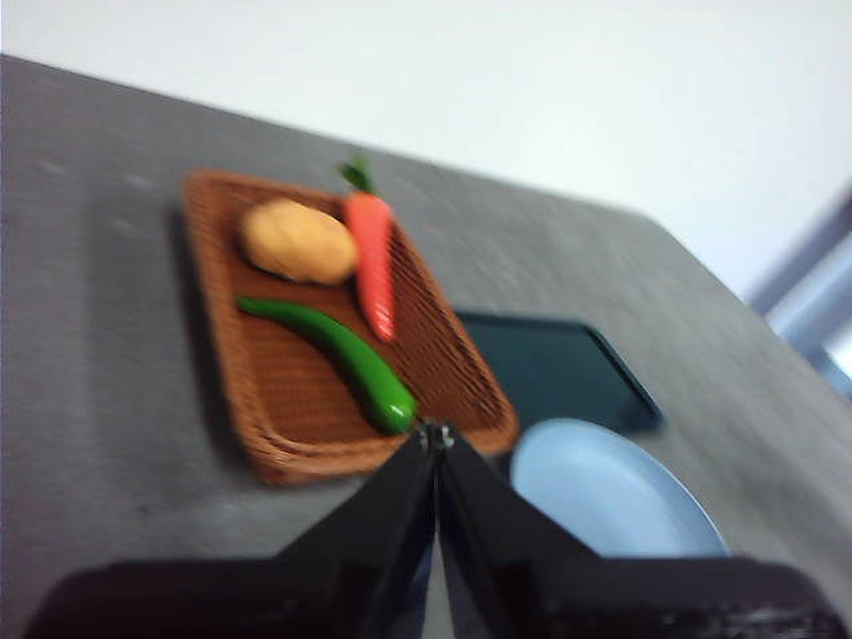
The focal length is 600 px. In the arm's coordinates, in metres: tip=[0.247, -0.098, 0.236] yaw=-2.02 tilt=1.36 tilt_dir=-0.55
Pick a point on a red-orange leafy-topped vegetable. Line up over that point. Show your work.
Red-orange leafy-topped vegetable: at (370, 261)
Where the gripper would land: below the image
Error right in the image ~ 0.012 m
Error up in the image ~ 0.361 m
Image right, in the arm's axes = (cos(yaw), sin(yaw)) = (cos(-2.02), sin(-2.02)) = (-0.434, -0.901)
Image up, in the arm's axes = (-sin(yaw), cos(yaw)) = (0.901, -0.434)
Move = error right * image right + error up * image up = 0.012 * (-0.434, -0.901) + 0.361 * (0.901, -0.434) = (0.320, -0.167) m
New position = tip + move = (0.247, -0.098) + (0.320, -0.167) = (0.567, -0.265) m
Distance to move = sqrt(0.320**2 + (-0.167)**2) = 0.361 m
Already lined up (within 0.02 m)? 0.361 >= 0.02, so no
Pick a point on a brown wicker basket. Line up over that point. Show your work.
Brown wicker basket: at (286, 380)
Where the gripper would land: below the image
Error right in the image ~ -0.022 m
Error up in the image ~ 0.234 m
Image right, in the arm's axes = (cos(yaw), sin(yaw)) = (cos(-2.02), sin(-2.02)) = (-0.434, -0.901)
Image up, in the arm's axes = (-sin(yaw), cos(yaw)) = (0.901, -0.434)
Move = error right * image right + error up * image up = -0.022 * (-0.434, -0.901) + 0.234 * (0.901, -0.434) = (0.220, -0.082) m
New position = tip + move = (0.247, -0.098) + (0.220, -0.082) = (0.467, -0.180) m
Distance to move = sqrt(0.220**2 + (-0.082)**2) = 0.235 m
Already lined up (within 0.02 m)? 0.235 >= 0.02, so no
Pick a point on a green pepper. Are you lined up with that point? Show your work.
Green pepper: at (340, 354)
Where the gripper would land: below the image
Error right in the image ~ 0.007 m
Error up in the image ~ 0.254 m
Image right, in the arm's axes = (cos(yaw), sin(yaw)) = (cos(-2.02), sin(-2.02)) = (-0.434, -0.901)
Image up, in the arm's axes = (-sin(yaw), cos(yaw)) = (0.901, -0.434)
Move = error right * image right + error up * image up = 0.007 * (-0.434, -0.901) + 0.254 * (0.901, -0.434) = (0.226, -0.117) m
New position = tip + move = (0.247, -0.098) + (0.226, -0.117) = (0.473, -0.215) m
Distance to move = sqrt(0.226**2 + (-0.117)**2) = 0.254 m
Lined up (within 0.02 m)? 0.254 >= 0.02, so no
